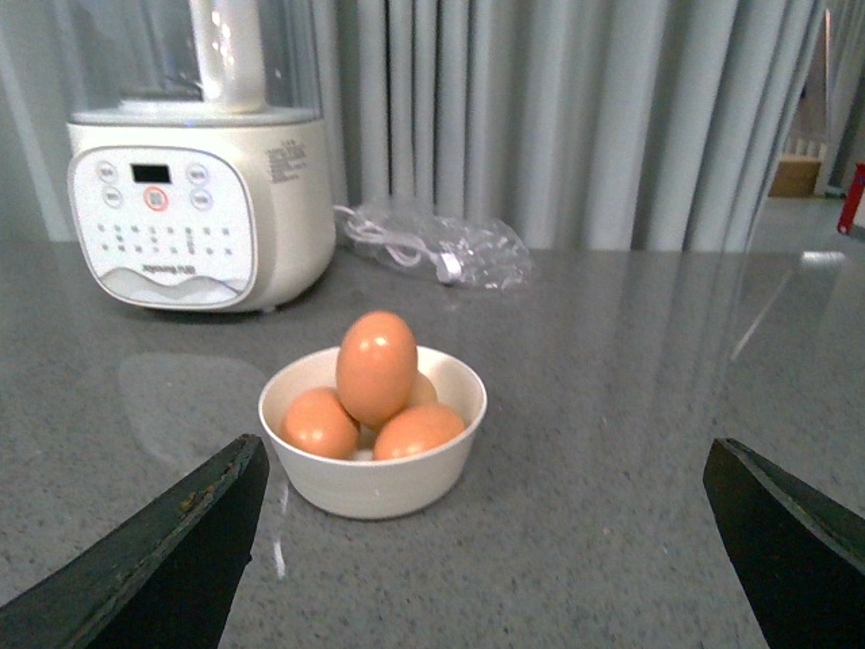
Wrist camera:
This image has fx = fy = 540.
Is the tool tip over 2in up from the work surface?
Yes

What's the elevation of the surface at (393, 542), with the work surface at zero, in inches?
0.0in

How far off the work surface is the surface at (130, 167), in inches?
5.5in

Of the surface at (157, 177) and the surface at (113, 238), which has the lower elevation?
The surface at (113, 238)

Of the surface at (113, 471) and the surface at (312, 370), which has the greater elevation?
The surface at (312, 370)

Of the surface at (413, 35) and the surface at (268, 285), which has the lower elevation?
The surface at (268, 285)

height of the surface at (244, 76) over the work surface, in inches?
8.1in

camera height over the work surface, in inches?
7.8in

